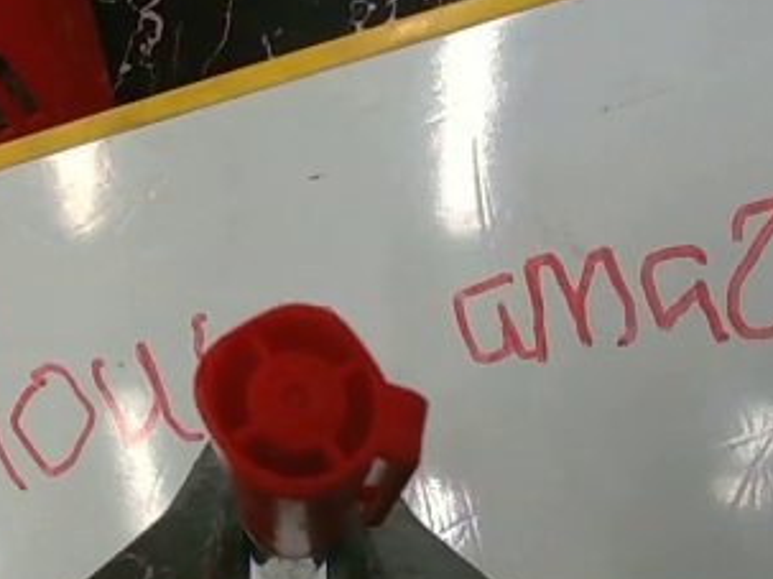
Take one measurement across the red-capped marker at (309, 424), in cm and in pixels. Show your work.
Physical size ≈ 1.3 cm
Endpoints: (227, 466), (389, 385)
Size in the image = √((389 - 227)² + (466 - 385)²) = 181 px
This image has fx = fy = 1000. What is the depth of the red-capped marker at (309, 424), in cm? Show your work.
Distance from the camera = focal length × physical size / size in the image = 1000 × 1.3 / 181 = 7.2 cm
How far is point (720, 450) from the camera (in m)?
0.211
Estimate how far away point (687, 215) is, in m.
0.207
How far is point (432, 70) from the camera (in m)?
0.217
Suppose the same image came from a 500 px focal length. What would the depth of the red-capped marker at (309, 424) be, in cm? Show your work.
Distance from the camera = focal length × physical size / size in the image = 500 × 1.3 / 181 = 3.6 cm
